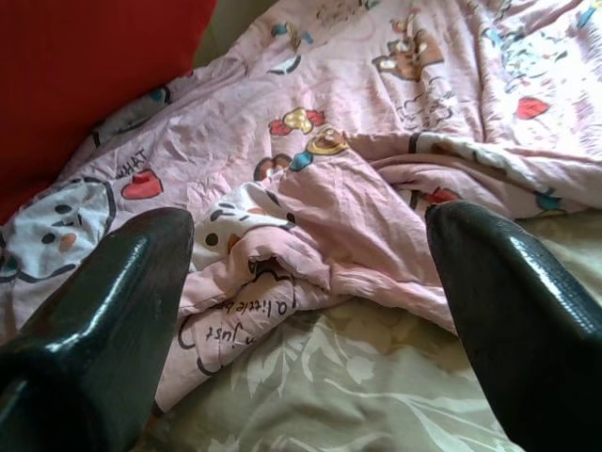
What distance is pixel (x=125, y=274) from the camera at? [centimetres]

6.4 centimetres

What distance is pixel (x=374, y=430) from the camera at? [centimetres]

34.0 centimetres

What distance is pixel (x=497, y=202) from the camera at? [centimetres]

45.0 centimetres

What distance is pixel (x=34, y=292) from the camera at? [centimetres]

49.6 centimetres

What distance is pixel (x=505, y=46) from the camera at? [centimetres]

79.2 centimetres

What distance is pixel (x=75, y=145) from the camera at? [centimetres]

74.3 centimetres

